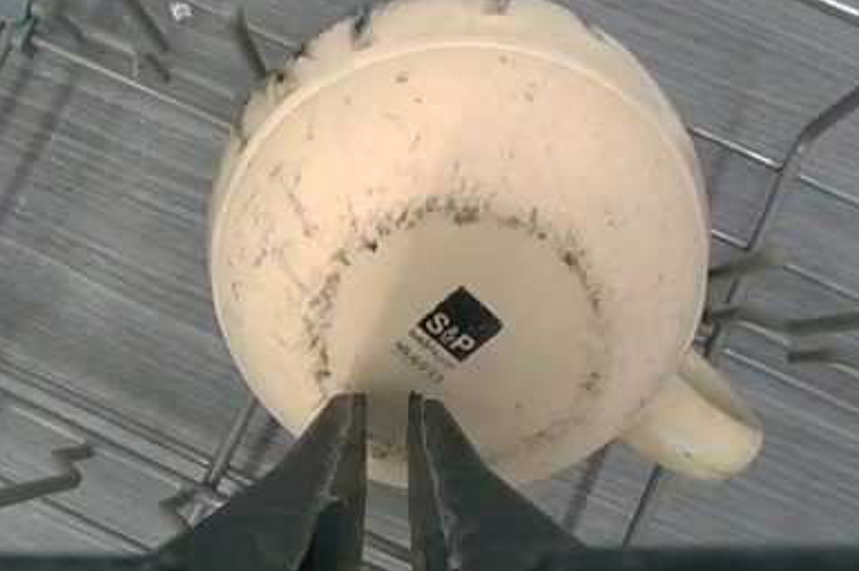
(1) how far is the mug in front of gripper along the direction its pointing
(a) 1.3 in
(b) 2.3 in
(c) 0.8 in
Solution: c
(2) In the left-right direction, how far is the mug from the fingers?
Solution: 0.5 in to the right
